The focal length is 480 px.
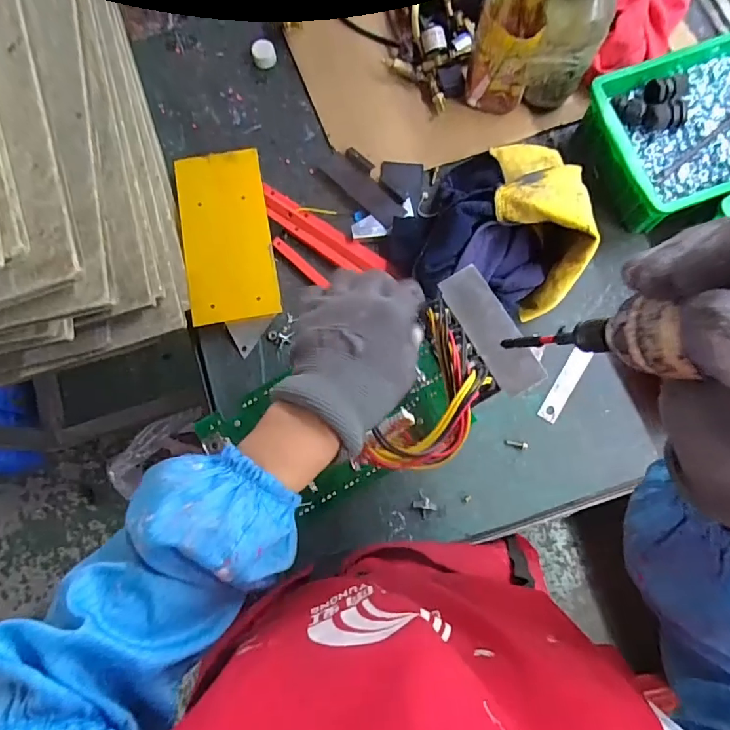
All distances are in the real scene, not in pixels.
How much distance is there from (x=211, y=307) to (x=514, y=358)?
339mm

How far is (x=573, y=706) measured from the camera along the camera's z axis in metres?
0.20

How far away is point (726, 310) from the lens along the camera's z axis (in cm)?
15.0

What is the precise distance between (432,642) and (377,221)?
0.48 meters

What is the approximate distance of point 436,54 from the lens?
603 millimetres

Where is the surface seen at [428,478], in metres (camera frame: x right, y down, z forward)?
(0.071, 0.125, 0.536)

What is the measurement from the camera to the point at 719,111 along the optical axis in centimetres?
55.9

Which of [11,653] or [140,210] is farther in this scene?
[140,210]

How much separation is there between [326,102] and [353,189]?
0.443 feet

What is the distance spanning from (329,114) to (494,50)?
0.21 metres

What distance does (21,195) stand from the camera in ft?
1.10

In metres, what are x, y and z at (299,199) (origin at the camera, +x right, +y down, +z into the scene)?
(-0.082, -0.208, 0.607)

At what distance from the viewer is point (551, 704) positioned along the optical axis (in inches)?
7.74

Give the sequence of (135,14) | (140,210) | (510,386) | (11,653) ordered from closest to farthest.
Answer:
(11,653) < (510,386) < (140,210) < (135,14)

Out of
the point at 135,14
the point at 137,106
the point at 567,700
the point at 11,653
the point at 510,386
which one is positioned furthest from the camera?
the point at 135,14

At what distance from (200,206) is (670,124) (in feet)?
1.81

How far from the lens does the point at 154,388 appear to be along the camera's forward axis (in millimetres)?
1372

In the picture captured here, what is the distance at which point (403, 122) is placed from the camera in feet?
2.03

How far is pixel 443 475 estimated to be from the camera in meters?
0.54

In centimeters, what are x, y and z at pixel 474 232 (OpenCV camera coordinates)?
(11.6, -13.9, 50.8)

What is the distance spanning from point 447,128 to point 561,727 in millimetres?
614

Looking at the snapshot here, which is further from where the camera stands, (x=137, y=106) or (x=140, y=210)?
(x=137, y=106)

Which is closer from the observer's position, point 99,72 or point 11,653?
point 11,653
